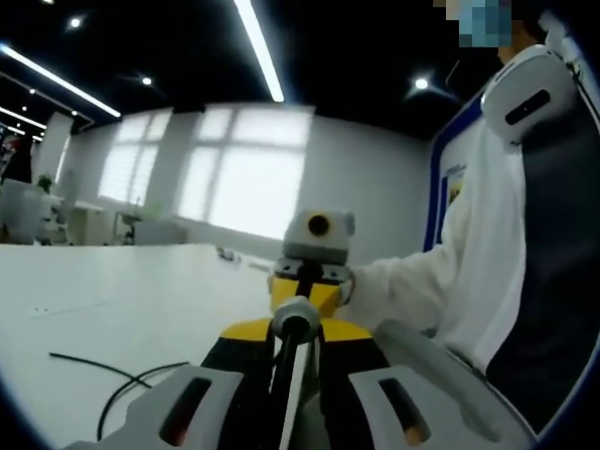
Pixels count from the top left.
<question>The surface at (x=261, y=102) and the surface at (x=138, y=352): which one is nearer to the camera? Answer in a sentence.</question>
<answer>Checking the surface at (x=261, y=102) against the surface at (x=138, y=352), the one with less depth is the surface at (x=138, y=352).</answer>
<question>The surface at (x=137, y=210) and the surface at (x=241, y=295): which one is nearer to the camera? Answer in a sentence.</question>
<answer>Checking the surface at (x=137, y=210) against the surface at (x=241, y=295), the one with less depth is the surface at (x=241, y=295).</answer>
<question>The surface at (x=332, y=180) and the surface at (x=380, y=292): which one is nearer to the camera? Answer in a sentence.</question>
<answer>Checking the surface at (x=332, y=180) against the surface at (x=380, y=292), the one with less depth is the surface at (x=380, y=292).</answer>
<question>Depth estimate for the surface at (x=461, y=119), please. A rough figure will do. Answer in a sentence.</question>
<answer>Seen from the camera, the surface at (x=461, y=119) lies at a depth of 1.5 m.</answer>
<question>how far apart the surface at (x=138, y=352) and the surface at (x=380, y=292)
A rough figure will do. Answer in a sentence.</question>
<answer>The actual distance between the surface at (x=138, y=352) and the surface at (x=380, y=292) is close to 0.5 m.</answer>
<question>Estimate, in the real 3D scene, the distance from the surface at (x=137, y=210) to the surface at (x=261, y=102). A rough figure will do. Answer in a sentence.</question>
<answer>The real-world distance between the surface at (x=137, y=210) and the surface at (x=261, y=102) is approximately 2.5 m.</answer>
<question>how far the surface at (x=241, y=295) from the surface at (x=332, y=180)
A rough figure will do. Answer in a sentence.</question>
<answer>The surface at (x=332, y=180) lies at a distance from the surface at (x=241, y=295) of about 1.9 m.</answer>
